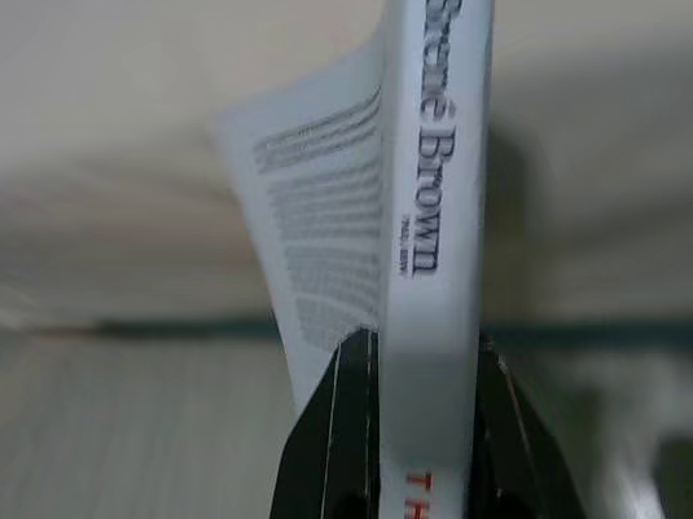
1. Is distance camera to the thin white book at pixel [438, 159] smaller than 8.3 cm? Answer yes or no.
Yes.
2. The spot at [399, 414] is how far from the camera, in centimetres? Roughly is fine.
Around 7 cm.
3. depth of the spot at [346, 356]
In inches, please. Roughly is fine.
Around 3 in.
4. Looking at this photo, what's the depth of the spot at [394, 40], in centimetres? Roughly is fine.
Around 7 cm.
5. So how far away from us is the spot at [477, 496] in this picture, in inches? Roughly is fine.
Around 3 in.
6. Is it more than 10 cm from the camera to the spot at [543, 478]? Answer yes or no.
No.
